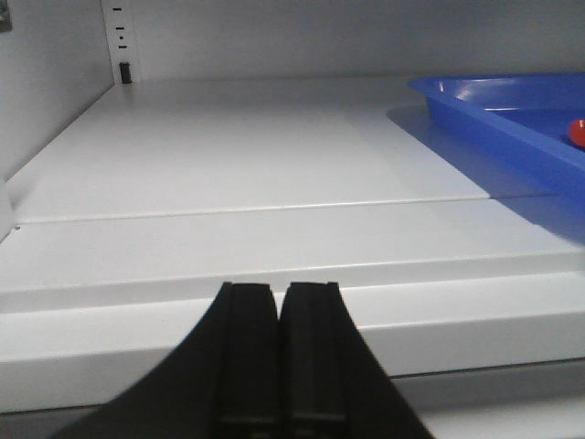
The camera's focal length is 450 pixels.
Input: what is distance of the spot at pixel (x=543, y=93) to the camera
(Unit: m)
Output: 0.383 meters
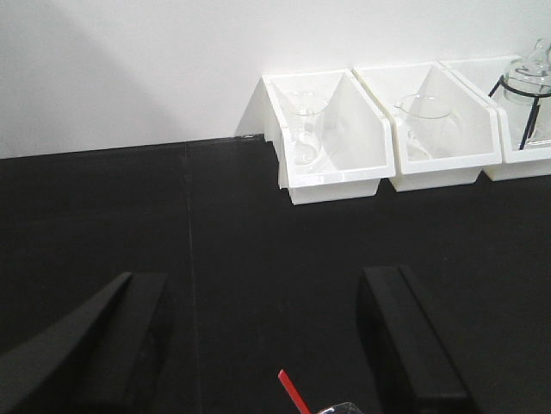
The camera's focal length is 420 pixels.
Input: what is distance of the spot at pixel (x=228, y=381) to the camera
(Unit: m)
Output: 0.422 meters
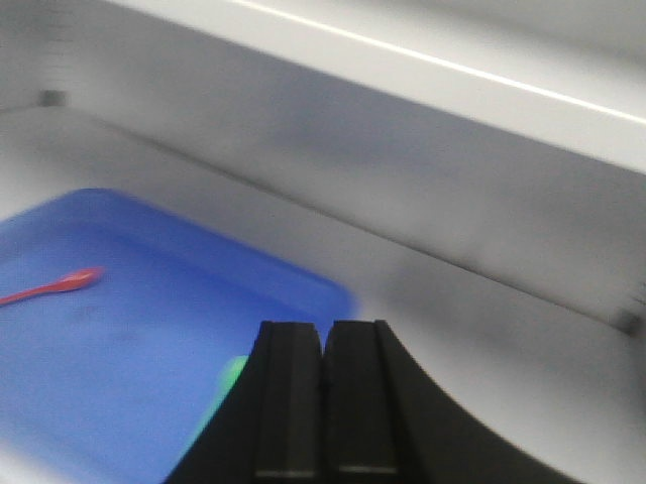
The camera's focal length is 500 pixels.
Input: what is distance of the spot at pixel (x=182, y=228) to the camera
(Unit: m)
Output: 0.496 meters
